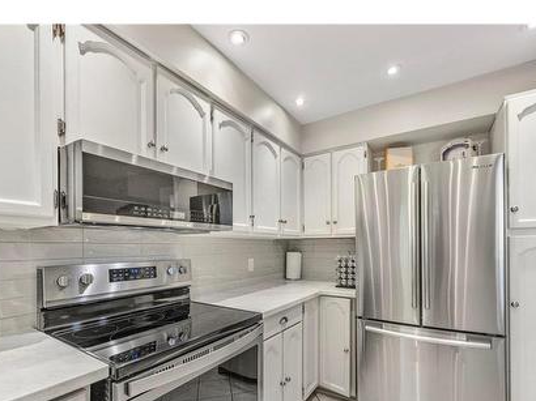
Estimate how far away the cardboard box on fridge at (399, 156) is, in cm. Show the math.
Opposite edges: (385, 158), (413, 158)
True size ≈ 24.3 cm
Size in pixels = 413 - 385 = 28 px
Focal length ≈ 270 px
Depth = focal length · true size / size in pixels = 270 · 24.3 / 28 = 234.3 cm
